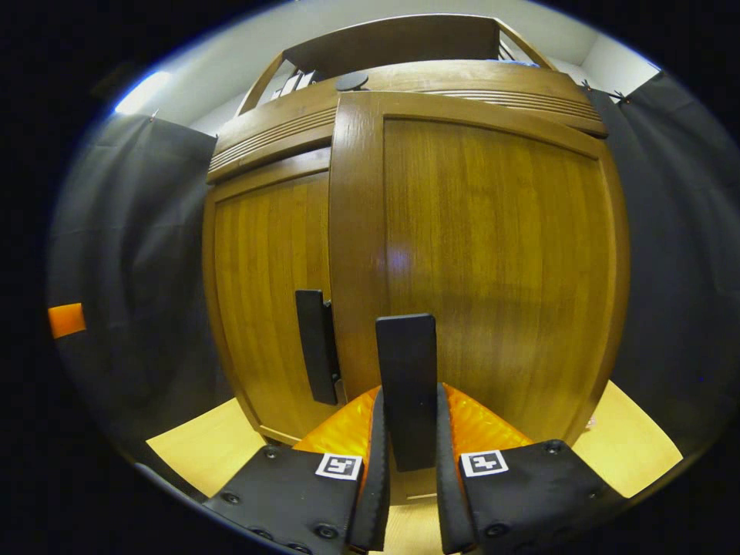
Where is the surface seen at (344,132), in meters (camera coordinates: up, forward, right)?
(0.116, 0.147, -0.023)

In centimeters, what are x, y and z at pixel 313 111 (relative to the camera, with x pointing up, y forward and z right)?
(23.6, 24.0, -8.2)

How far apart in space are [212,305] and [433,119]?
1.229ft

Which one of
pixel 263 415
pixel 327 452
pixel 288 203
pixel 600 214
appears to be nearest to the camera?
pixel 327 452

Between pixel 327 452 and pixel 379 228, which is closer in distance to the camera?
pixel 327 452

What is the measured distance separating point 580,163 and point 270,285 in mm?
359

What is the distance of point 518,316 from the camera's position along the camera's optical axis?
0.536 ft

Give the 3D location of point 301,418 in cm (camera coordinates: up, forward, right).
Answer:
(-24.4, 31.5, -11.6)

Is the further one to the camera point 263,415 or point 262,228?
point 263,415

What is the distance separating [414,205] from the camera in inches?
6.12

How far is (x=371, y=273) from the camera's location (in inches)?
6.17

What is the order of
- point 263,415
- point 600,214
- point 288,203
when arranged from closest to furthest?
1. point 600,214
2. point 288,203
3. point 263,415

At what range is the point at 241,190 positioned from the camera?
0.280 meters

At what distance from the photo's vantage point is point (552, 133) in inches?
5.29

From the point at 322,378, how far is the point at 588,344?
282 mm

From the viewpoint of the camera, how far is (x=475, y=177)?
0.151 metres

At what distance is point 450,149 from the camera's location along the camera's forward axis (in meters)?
0.148

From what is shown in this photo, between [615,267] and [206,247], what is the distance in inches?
19.75

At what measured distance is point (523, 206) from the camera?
0.153 m

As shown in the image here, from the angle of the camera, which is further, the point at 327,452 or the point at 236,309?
the point at 236,309

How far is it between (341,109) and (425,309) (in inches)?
7.13

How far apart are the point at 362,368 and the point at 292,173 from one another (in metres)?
0.242

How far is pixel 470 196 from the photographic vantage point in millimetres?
154
